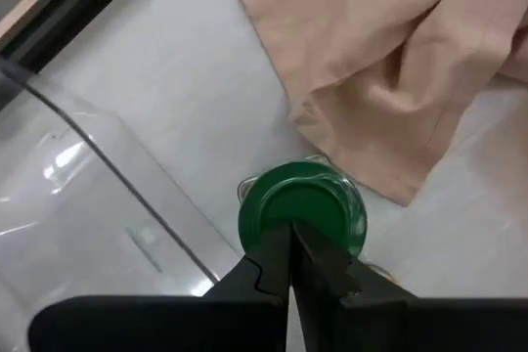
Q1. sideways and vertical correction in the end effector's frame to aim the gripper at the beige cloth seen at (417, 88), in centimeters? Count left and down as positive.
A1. -7.2, -4.3

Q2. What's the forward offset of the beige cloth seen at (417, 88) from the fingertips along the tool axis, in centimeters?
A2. 8.0

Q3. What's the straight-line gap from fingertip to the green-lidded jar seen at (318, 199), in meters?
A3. 0.015

